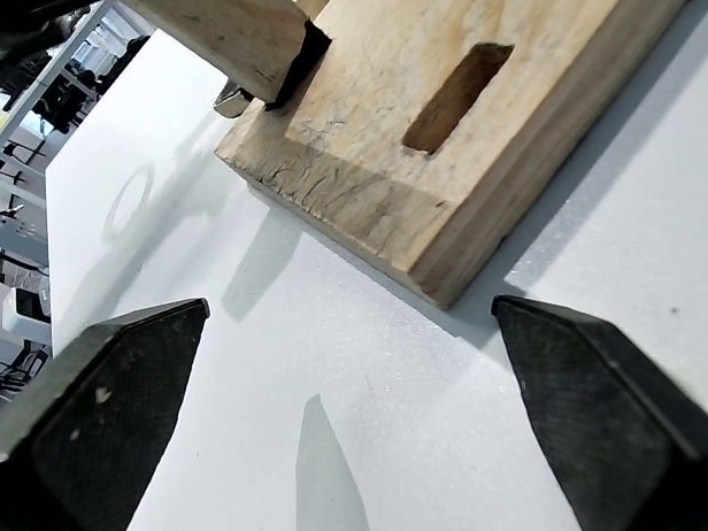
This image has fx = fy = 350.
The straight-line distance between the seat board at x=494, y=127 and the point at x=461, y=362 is 2.5 inches.
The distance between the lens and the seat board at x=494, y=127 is 3.6 inches.
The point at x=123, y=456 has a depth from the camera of 2.4 inches.
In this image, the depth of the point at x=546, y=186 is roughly 4.1 inches.
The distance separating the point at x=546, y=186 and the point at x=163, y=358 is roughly 4.4 inches.
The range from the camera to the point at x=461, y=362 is 3.8 inches.
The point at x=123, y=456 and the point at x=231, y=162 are 5.8 inches apart.
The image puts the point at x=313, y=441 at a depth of 4.4 inches.
